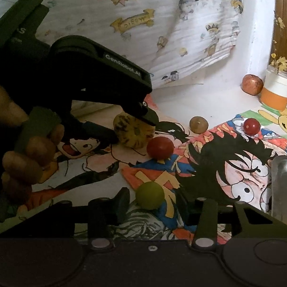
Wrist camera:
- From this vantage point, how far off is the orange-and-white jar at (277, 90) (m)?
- About 0.32 meters
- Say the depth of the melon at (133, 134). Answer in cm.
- About 21 centimeters
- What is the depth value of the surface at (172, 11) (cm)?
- About 23 centimeters
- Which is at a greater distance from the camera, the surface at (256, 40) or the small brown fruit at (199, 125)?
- The surface at (256, 40)
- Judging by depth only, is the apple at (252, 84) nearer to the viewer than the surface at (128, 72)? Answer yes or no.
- No
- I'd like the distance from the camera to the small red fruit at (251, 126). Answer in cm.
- About 25 centimeters
